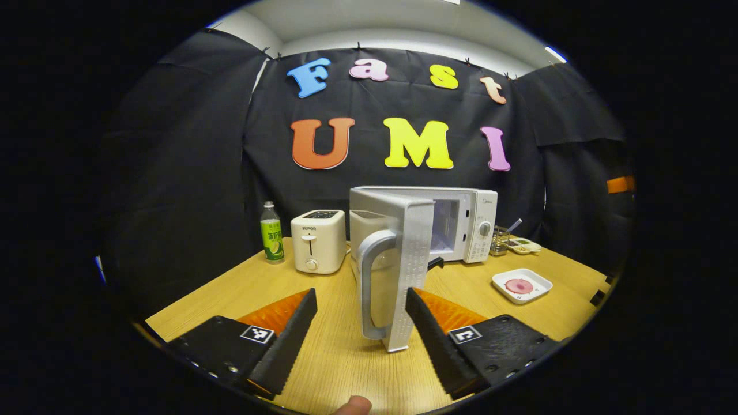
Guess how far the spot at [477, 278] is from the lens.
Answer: Estimated at 0.379 meters.
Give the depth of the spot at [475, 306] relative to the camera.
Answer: About 0.269 meters.
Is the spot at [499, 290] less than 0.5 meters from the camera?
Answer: yes
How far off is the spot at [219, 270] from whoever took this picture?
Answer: Roughly 0.589 meters from the viewpoint.
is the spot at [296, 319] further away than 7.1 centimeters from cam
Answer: yes
